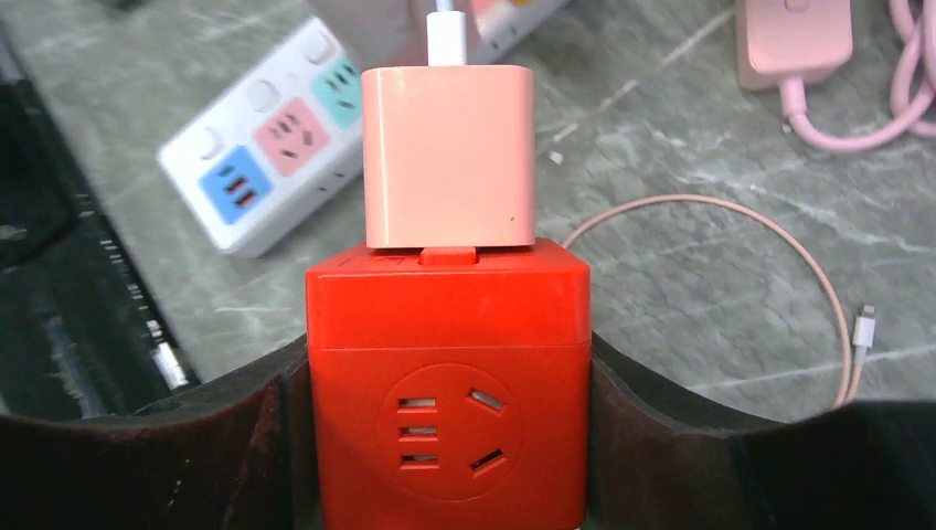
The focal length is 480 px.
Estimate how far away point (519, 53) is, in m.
0.280
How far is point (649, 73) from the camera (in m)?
0.267
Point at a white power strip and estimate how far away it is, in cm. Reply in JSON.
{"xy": [258, 144], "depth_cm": 26.7}
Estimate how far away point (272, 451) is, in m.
0.086
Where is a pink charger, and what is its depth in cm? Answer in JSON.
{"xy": [447, 155], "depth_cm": 11.0}
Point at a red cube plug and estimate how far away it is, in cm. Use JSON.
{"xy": [447, 431], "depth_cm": 9.8}
